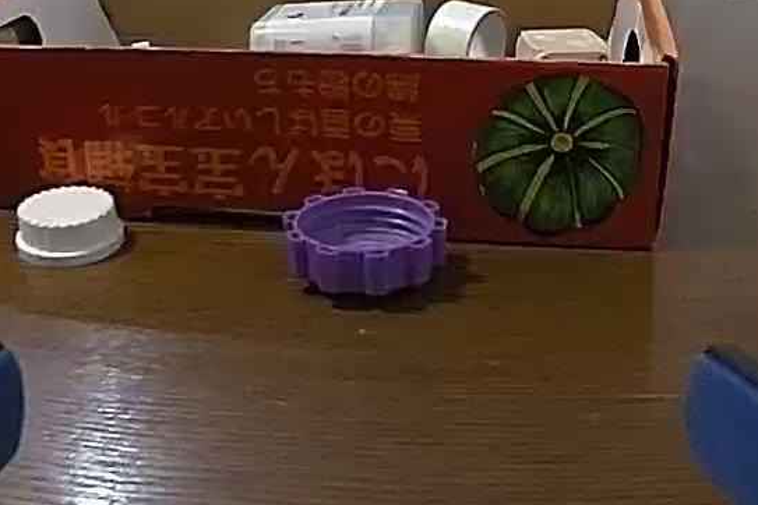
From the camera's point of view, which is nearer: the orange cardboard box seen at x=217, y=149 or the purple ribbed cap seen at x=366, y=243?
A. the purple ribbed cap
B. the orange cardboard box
A

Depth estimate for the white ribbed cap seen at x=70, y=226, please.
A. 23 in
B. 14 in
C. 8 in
B

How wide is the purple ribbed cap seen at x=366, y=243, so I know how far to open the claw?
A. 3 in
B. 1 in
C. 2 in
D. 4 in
C

